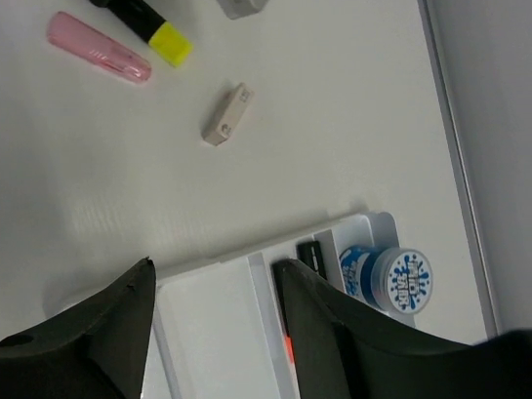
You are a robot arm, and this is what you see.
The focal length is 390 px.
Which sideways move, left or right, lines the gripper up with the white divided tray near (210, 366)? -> Left.
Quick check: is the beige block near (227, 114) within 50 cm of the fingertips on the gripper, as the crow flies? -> Yes.
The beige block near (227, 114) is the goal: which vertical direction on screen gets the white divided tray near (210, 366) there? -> Up.
